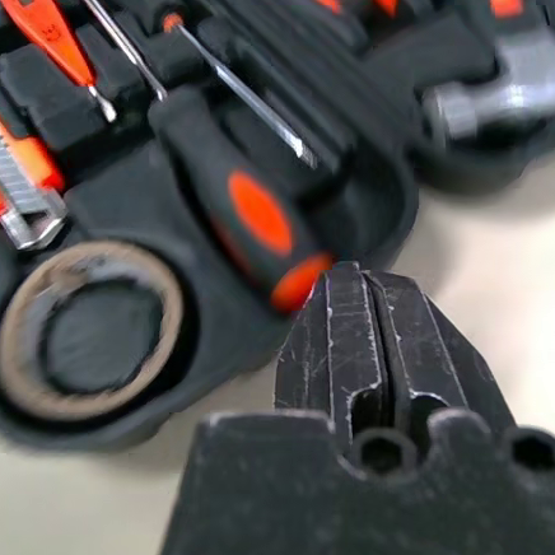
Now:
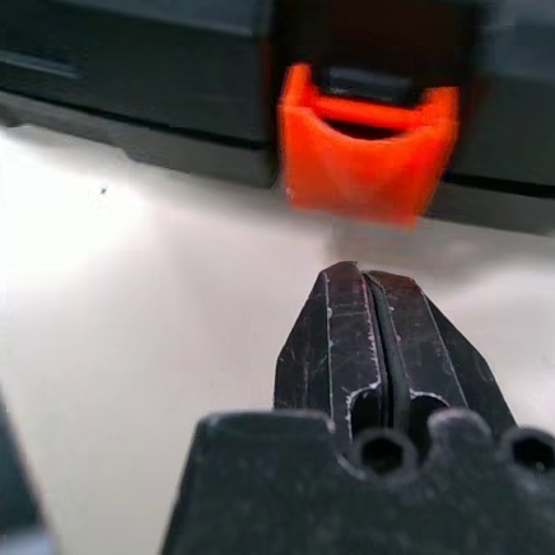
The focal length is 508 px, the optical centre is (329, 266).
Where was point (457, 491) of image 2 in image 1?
on the gripper
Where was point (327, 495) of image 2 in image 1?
on the gripper
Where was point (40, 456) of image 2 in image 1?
out of view
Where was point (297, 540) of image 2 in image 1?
on the gripper
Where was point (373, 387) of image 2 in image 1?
on the gripper
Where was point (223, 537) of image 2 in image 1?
on the gripper
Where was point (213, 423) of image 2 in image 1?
on the gripper
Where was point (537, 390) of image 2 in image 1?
hidden
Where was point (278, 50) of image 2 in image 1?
moved
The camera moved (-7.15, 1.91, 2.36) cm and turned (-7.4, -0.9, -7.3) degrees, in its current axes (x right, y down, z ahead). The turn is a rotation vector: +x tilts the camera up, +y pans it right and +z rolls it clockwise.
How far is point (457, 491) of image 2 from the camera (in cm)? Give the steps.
Same point in image 1: it moves with the camera, so can't triangulate
Depth by eye: about 4.3 cm
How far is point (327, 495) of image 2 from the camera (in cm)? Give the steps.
Same point in image 1: it moves with the camera, so can't triangulate
Depth by eye: about 4.2 cm
